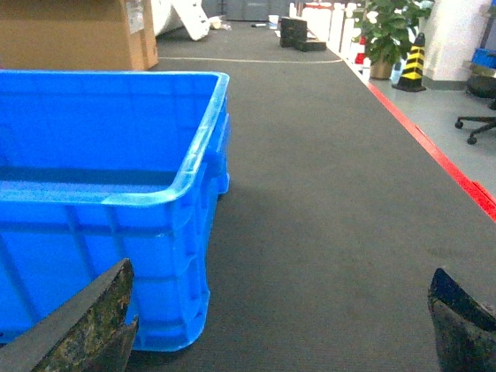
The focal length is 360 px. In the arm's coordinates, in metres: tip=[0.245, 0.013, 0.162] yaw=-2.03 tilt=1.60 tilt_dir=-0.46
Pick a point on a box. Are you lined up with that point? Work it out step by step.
Box: at (69, 237)
Going straight down, the gripper lands: below the image
Offset right in the image ≈ -0.130 m
Offset up in the image ≈ 0.122 m
Image right, in the arm's axes = (cos(yaw), sin(yaw)) = (cos(-2.03), sin(-2.03)) = (-0.443, -0.896)
Image up, in the arm's axes = (-sin(yaw), cos(yaw)) = (0.896, -0.443)
Move = offset right × image right + offset up × image up = -0.130 × (-0.443, -0.896) + 0.122 × (0.896, -0.443) = (0.167, 0.062) m
New position = tip + move = (0.245, 0.013) + (0.167, 0.062) = (0.412, 0.075) m
Length of the move = √(0.167² + 0.062²) = 0.178 m
Lined up (within 0.02 m)? 0.178 ≥ 0.02, so no
